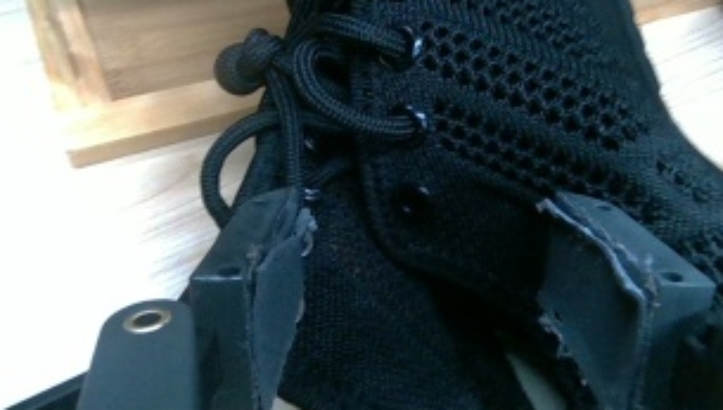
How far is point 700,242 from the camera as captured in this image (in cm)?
10.1

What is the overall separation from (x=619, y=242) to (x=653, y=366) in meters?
0.019

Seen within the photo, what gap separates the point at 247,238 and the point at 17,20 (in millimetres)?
222

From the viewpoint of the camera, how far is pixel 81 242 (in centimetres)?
17.6

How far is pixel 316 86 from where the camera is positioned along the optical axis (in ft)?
0.380

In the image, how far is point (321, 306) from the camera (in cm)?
11.2

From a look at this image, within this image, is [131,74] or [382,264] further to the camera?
[131,74]

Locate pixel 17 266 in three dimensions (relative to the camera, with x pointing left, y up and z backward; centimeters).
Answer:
(11.1, -2.0, -16.8)

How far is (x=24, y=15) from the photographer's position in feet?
0.773

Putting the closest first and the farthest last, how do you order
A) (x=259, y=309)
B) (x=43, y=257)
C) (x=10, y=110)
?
(x=259, y=309), (x=43, y=257), (x=10, y=110)

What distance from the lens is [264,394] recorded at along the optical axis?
0.077 m

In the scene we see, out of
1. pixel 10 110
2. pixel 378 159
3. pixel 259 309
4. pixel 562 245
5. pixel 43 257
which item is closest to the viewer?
pixel 259 309

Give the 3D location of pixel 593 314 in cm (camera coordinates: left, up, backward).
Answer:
(-3.9, -1.8, -8.6)

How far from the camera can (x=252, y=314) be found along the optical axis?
0.073 meters

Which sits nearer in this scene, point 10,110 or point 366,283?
point 366,283

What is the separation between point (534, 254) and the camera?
0.118m

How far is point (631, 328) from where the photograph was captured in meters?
0.075

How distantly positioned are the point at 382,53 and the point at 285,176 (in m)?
0.035

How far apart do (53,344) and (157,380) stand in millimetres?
122

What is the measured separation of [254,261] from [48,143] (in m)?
0.162

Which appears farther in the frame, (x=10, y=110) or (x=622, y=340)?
(x=10, y=110)

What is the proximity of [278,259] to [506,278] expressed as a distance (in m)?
0.061

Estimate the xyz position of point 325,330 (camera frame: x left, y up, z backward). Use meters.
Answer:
(0.007, -0.027, -0.111)
